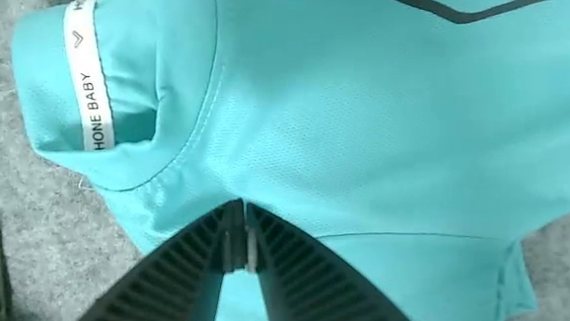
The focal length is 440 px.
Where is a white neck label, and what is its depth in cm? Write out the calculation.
Pixel: (90, 77)
Edge pixels: (79, 0), (96, 150)
Size in the image = sqrt((96 - 79)^2 + (150 - 0)^2) = 151 px
Real size ≈ 4.9 cm
Depth = focal length * real size / size in the image = 440 * 4.9 / 151 = 14.3 cm
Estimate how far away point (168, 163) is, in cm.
15.8
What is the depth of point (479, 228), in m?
0.18
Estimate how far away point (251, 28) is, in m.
0.15
